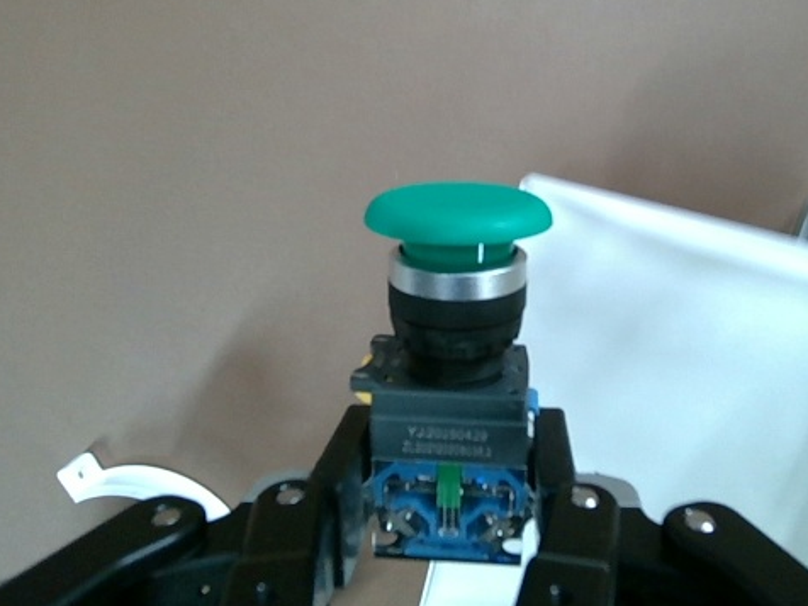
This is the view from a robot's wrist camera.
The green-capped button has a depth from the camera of 5 inches.
